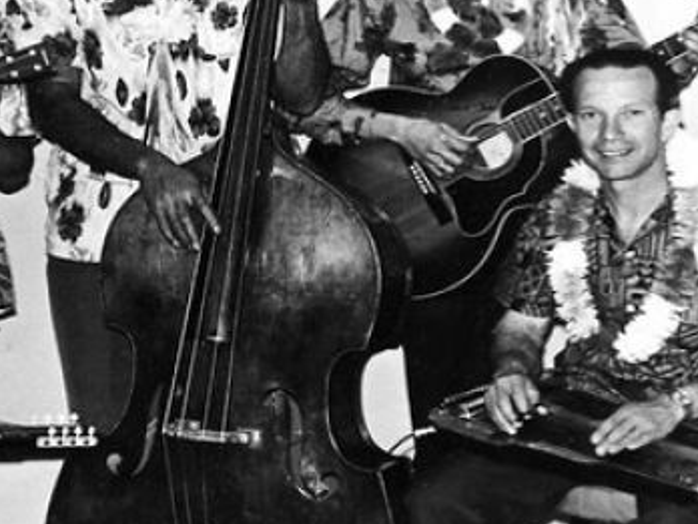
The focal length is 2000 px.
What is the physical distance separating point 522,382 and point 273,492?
1.61ft

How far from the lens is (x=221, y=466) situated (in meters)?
3.65

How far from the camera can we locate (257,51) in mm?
3779

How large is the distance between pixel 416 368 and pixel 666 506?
960mm

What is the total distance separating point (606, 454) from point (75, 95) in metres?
1.41

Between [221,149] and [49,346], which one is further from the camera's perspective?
[49,346]

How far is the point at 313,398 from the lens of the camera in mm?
3617

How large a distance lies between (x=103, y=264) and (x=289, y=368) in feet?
1.52

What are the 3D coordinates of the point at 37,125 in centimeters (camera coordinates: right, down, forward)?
(-66, -29, 423)

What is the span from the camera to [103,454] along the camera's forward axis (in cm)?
374

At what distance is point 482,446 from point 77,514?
0.77 metres

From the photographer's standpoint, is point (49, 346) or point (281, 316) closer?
point (281, 316)

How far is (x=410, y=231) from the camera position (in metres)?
4.13

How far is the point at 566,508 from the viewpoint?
382 centimetres

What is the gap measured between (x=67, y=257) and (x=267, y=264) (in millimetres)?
738

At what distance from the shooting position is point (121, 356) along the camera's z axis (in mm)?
4102

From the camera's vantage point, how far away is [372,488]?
11.8 feet

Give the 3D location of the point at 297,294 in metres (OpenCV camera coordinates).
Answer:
(-0.09, 0.06, 3.68)

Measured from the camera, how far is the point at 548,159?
413cm

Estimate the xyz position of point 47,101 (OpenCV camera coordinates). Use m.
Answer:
(-0.63, -0.33, 4.14)
